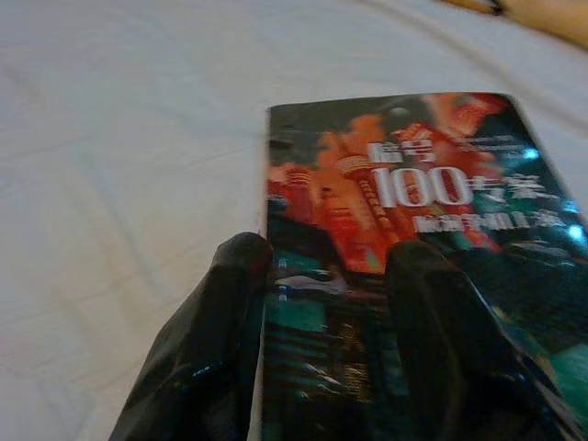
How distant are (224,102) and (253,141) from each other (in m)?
0.04

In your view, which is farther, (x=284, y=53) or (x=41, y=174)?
(x=284, y=53)

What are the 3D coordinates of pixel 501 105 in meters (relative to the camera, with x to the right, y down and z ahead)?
(0.110, -0.065, 0.202)

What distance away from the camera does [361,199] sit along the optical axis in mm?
160

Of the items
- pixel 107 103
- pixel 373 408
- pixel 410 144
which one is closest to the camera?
pixel 373 408

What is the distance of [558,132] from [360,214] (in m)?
0.14

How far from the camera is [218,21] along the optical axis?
301 mm

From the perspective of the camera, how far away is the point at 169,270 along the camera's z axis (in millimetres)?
157

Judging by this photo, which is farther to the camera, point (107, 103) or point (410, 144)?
point (107, 103)

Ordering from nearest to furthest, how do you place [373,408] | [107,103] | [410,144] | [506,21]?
[373,408]
[410,144]
[107,103]
[506,21]

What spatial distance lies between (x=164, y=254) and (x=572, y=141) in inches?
8.64

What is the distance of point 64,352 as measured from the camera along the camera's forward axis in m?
0.14

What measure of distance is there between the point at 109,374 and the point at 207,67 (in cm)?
20.5

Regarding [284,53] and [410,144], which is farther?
[284,53]

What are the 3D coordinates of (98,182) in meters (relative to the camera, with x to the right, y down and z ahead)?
(-0.103, -0.021, 0.190)

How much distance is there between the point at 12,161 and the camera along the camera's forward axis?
0.20 metres

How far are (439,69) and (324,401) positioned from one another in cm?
23.2

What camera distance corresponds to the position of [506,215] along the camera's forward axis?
0.15 m

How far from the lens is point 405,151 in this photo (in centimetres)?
17.8

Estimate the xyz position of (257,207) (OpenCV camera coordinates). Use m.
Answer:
(-0.020, -0.007, 0.174)

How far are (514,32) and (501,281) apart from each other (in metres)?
0.24

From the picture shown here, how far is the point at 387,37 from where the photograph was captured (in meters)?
0.28

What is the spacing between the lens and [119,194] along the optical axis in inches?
7.28
